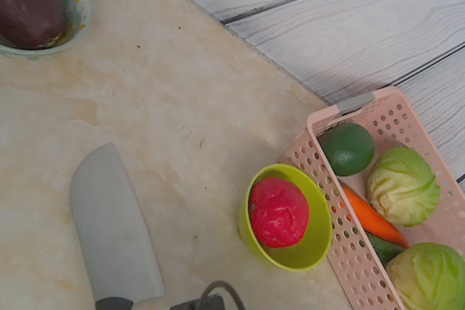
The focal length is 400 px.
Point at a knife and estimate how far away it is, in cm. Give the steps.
Position in the image: (120, 262)
Edge pixels: (94, 295), (162, 281)
Size in pixels = √((162 - 94)² + (295 - 281)²) = 69 px
Physical size ≈ 6.1 cm
Depth = focal length · physical size / size in pixels = 400 · 6.1 / 69 = 35.4 cm
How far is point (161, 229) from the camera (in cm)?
41.0
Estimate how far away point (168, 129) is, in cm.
46.6
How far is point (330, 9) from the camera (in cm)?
53.9
